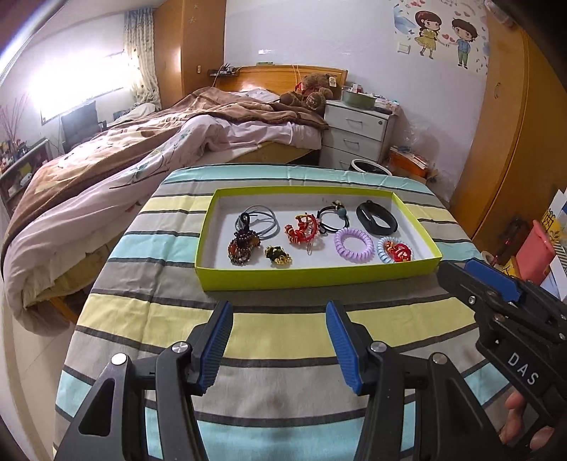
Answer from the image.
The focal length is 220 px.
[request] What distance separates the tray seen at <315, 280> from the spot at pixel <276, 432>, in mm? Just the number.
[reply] 142
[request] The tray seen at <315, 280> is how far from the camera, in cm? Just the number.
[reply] 20.8
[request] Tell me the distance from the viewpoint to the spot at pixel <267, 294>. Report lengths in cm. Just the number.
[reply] 20.9
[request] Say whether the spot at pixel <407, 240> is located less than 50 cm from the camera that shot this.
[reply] Yep
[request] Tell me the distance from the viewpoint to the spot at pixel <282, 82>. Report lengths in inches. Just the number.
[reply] 59.1
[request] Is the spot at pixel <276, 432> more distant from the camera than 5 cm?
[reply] Yep
